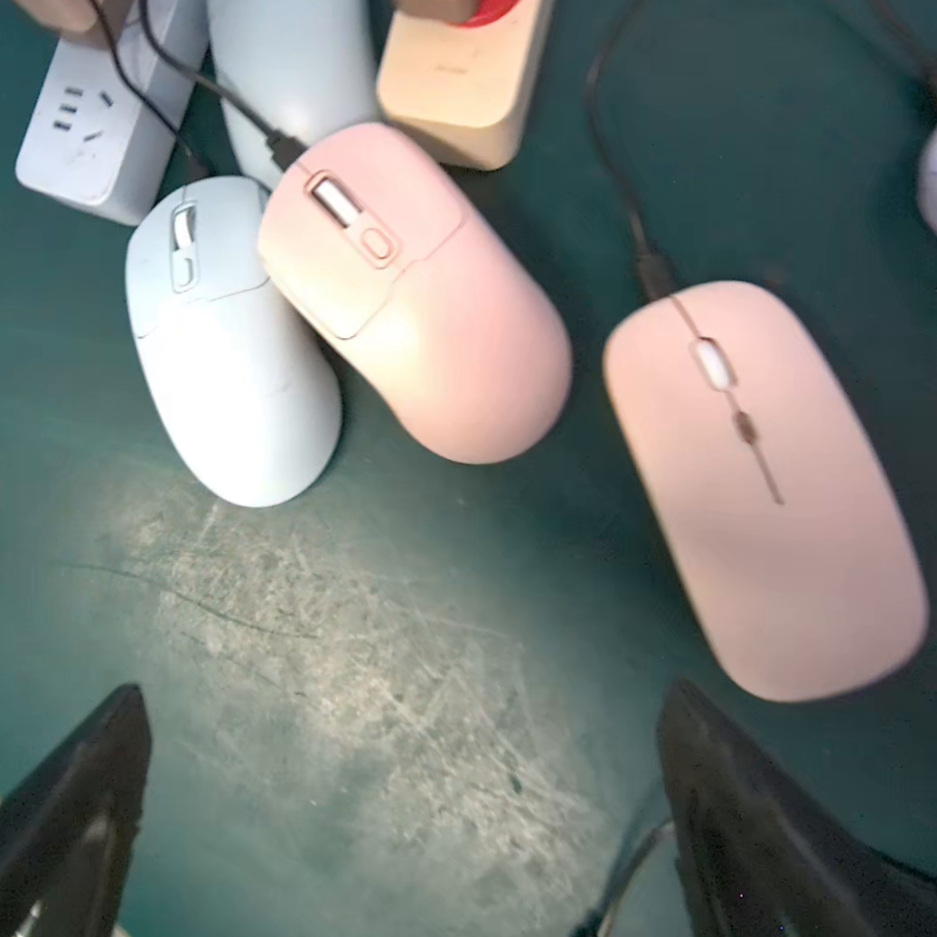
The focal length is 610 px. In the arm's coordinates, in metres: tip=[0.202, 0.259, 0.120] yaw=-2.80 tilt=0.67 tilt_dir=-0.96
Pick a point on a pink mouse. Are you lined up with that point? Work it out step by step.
Pink mouse: pixel (415, 295)
Spot straight below the gripper: (459, 620)
Error right in the picture ≈ -0.008 m
Error up in the picture ≈ 0.092 m
Picture right, in the arm's axes = (cos(yaw), sin(yaw)) = (cos(-2.80), sin(-2.80)) = (-0.942, -0.335)
Picture up, in the arm's axes = (-sin(yaw), cos(yaw)) = (0.335, -0.942)
Move = error right × picture right + error up × picture up = -0.008 × (-0.942, -0.335) + 0.092 × (0.335, -0.942) = (0.038, -0.084) m
Goal = tip + move = (0.202, 0.259) + (0.038, -0.084) = (0.240, 0.175) m
Distance to move = √(0.038² + (-0.084)²) = 0.092 m
Lined up (within 0.02 m)? 0.092 ≥ 0.02, so no
